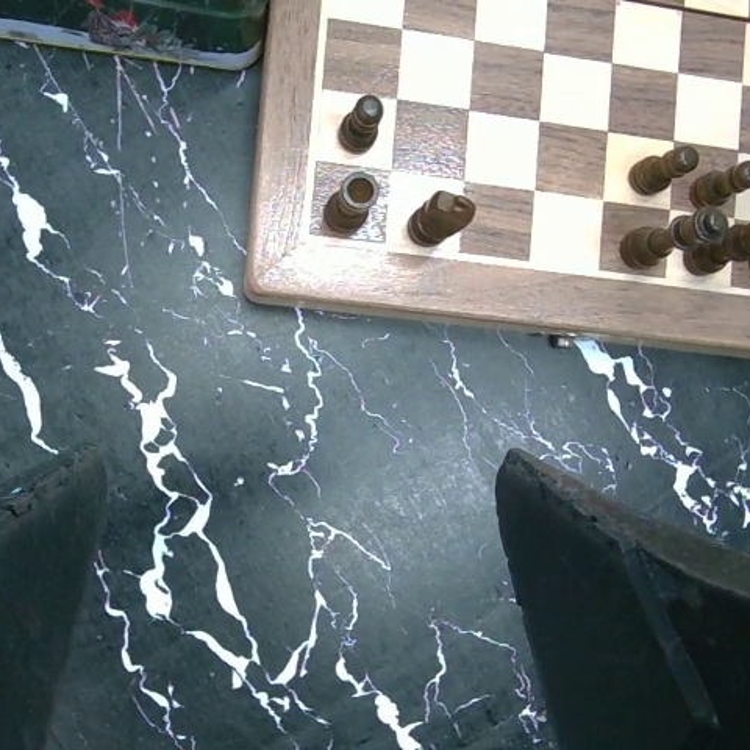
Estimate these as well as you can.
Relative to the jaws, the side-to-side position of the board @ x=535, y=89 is 96 millimetres to the right.
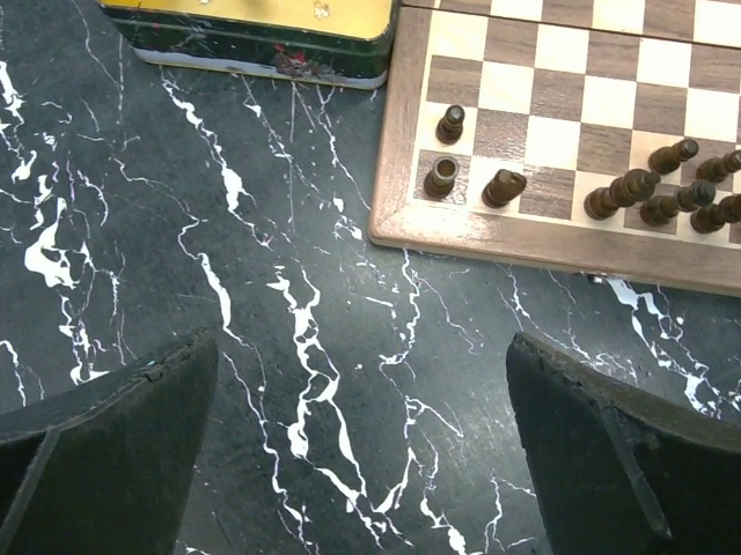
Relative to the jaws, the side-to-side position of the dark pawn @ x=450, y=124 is 47 millimetres to the right.
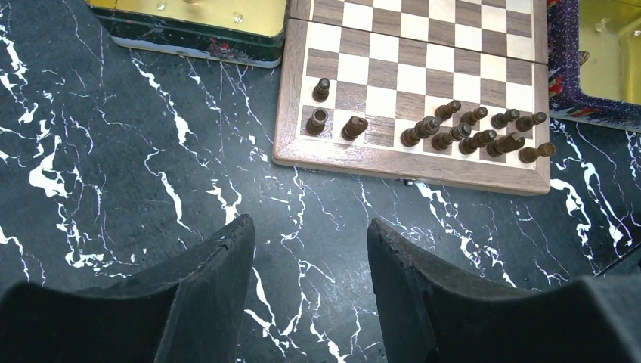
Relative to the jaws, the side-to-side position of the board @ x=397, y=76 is 86 millimetres to the right.
